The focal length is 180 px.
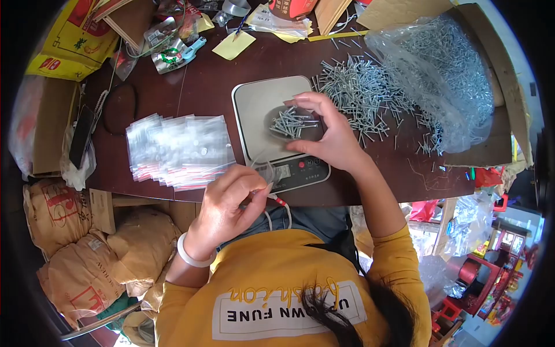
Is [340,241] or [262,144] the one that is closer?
[262,144]

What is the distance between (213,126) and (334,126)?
0.217 metres

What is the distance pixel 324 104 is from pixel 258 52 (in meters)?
0.208

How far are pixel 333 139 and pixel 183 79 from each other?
0.317 metres

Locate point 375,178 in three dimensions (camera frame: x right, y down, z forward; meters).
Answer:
(0.150, 0.009, 0.244)

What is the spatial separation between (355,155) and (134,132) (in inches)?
16.72

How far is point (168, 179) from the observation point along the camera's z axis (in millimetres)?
303

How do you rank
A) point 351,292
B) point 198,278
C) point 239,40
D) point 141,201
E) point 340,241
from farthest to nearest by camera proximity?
point 141,201 → point 340,241 → point 239,40 → point 198,278 → point 351,292

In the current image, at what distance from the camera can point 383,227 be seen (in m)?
0.280

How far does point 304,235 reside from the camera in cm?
35.8

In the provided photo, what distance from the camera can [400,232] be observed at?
10.54 inches

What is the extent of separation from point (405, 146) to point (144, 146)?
2.021 ft

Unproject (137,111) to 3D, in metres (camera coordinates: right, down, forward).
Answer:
(-0.308, -0.133, 0.283)

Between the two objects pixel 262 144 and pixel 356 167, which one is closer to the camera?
pixel 356 167

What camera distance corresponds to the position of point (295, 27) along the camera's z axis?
30.5 centimetres

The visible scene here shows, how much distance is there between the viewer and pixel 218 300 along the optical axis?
180mm

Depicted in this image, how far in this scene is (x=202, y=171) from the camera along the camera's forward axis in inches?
12.15

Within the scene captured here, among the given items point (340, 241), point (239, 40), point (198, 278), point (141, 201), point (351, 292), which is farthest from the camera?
point (141, 201)

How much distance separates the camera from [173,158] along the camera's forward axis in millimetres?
302

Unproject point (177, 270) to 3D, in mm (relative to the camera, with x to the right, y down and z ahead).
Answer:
(-177, 173, 243)

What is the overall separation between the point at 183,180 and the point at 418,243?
1369mm

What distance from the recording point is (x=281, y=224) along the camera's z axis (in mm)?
367

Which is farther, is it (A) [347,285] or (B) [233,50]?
(B) [233,50]
